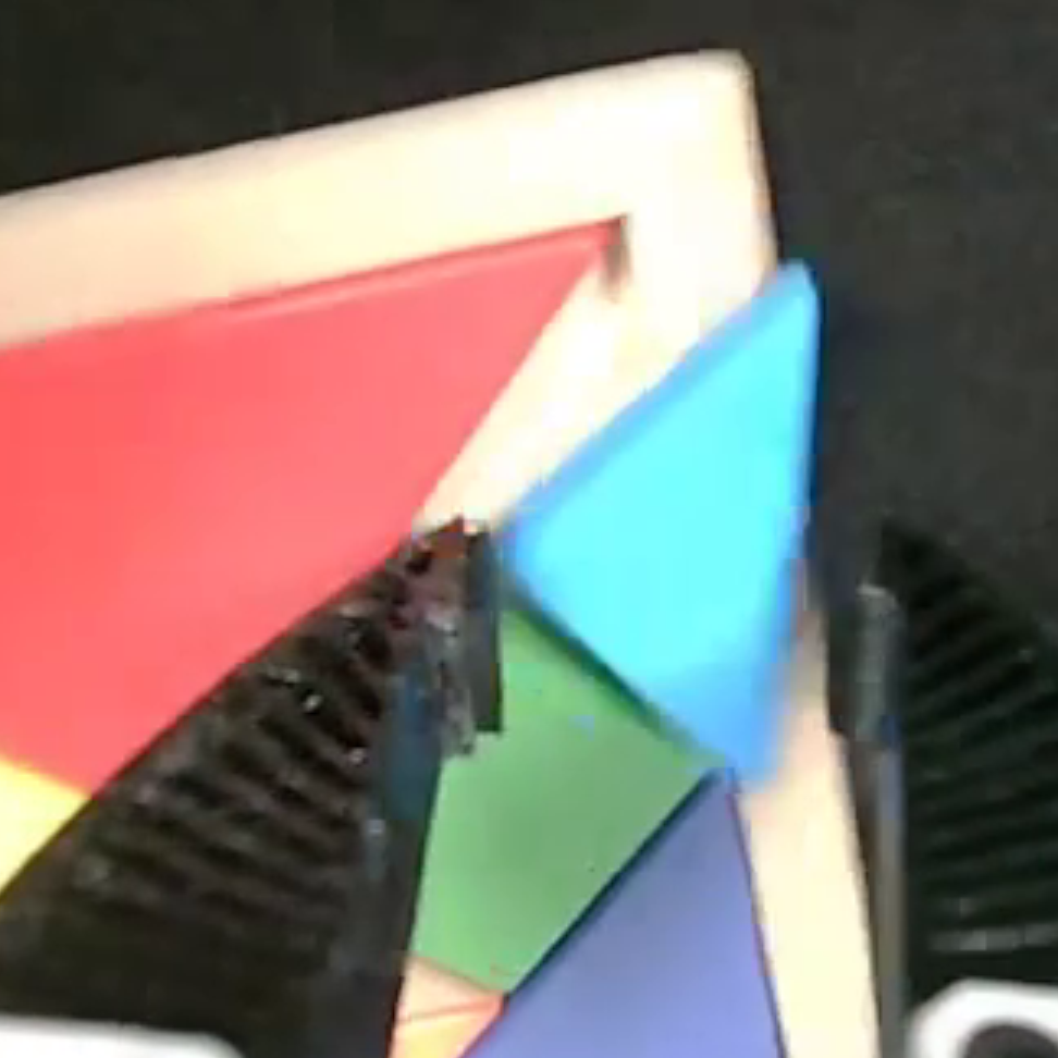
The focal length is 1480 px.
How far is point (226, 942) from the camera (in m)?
0.09
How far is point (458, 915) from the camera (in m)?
0.15
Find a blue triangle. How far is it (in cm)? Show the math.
Location: (680, 481)
Endpoints: (538, 486), (809, 528)
Span in the image = √((809 − 538)² + (528 − 486)²) = 274 px
Actual span ≈ 2.7 cm
Distance = focal length × actual span ÷ span in the image = 1480 × 2.7 ÷ 274 = 14.6 cm
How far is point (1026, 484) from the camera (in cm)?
15.1
